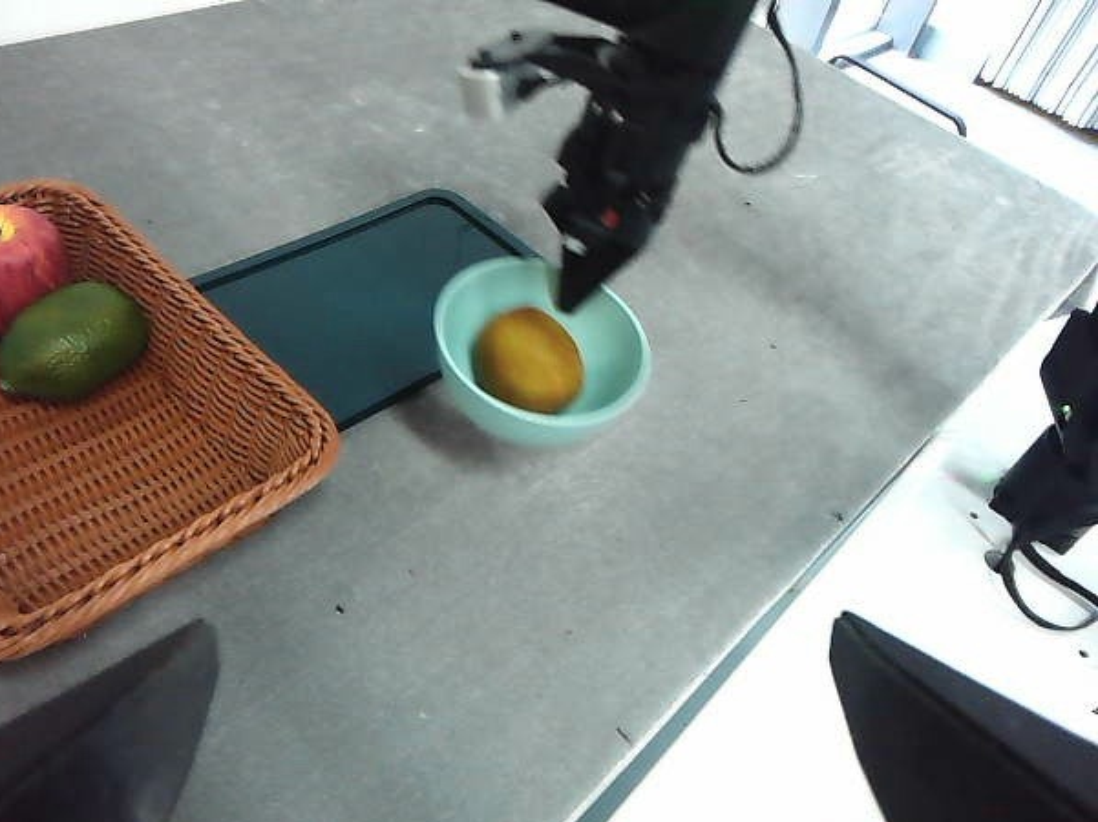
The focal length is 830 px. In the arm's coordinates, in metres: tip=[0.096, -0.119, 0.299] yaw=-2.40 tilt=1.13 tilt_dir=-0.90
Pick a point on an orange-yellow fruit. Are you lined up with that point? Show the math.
Orange-yellow fruit: at (527, 360)
Going straight down, the gripper lands: below the image
Gap right in the image ≈ 0.028 m
Gap up in the image ≈ 0.306 m
Image right, in the arm's axes = (cos(yaw), sin(yaw)) = (cos(-2.40), sin(-2.40)) = (-0.737, -0.675)
Image up, in the arm's axes = (-sin(yaw), cos(yaw)) = (0.675, -0.737)
Move = gap right × image right + gap up × image up = 0.028 × (-0.737, -0.675) + 0.306 × (0.675, -0.737) = (0.186, -0.244) m
New position = tip + move = (0.096, -0.119) + (0.186, -0.244) = (0.282, -0.363) m
Distance to move = √(0.186² + (-0.244)²) = 0.307 m
Lined up (within 0.02 m)? 0.307 ≥ 0.02, so no
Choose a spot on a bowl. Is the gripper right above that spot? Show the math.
Bowl: at (609, 337)
Going straight down, the gripper lands: below the image
Gap right in the image ≈ 0.082 m
Gap up in the image ≈ 0.344 m
Image right, in the arm's axes = (cos(yaw), sin(yaw)) = (cos(-2.40), sin(-2.40)) = (-0.737, -0.675)
Image up, in the arm's axes = (-sin(yaw), cos(yaw)) = (0.675, -0.737)
Move = gap right × image right + gap up × image up = 0.082 × (-0.737, -0.675) + 0.344 × (0.675, -0.737) = (0.172, -0.309) m
New position = tip + move = (0.096, -0.119) + (0.172, -0.309) = (0.268, -0.428) m
Distance to move = √(0.172² + (-0.309)²) = 0.354 m
Lined up (within 0.02 m)? 0.354 ≥ 0.02, so no
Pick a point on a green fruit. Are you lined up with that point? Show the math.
Green fruit: at (84, 329)
Going straight down, the gripper lands: below the image
Gap right in the image ≈ -0.212 m
Gap up in the image ≈ 0.289 m
Image right, in the arm's axes = (cos(yaw), sin(yaw)) = (cos(-2.40), sin(-2.40)) = (-0.737, -0.675)
Image up, in the arm's axes = (-sin(yaw), cos(yaw)) = (0.675, -0.737)
Move = gap right × image right + gap up × image up = -0.212 × (-0.737, -0.675) + 0.289 × (0.675, -0.737) = (0.351, -0.070) m
New position = tip + move = (0.096, -0.119) + (0.351, -0.070) = (0.447, -0.189) m
Distance to move = √(0.351² + (-0.070)²) = 0.358 m
Lined up (within 0.02 m)? 0.358 ≥ 0.02, so no
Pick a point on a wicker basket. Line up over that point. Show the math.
Wicker basket: at (64, 506)
Going straight down, the gripper lands: below the image
Gap right in the image ≈ -0.204 m
Gap up in the image ≈ 0.208 m
Image right, in the arm's axes = (cos(yaw), sin(yaw)) = (cos(-2.40), sin(-2.40)) = (-0.737, -0.675)
Image up, in the arm's axes = (-sin(yaw), cos(yaw)) = (0.675, -0.737)
Move = gap right × image right + gap up × image up = -0.204 × (-0.737, -0.675) + 0.208 × (0.675, -0.737) = (0.291, -0.016) m
New position = tip + move = (0.096, -0.119) + (0.291, -0.016) = (0.387, -0.135) m
Distance to move = √(0.291² + (-0.016)²) = 0.291 m
Lined up before moving (within 0.02 m)? 0.291 ≥ 0.02, so no
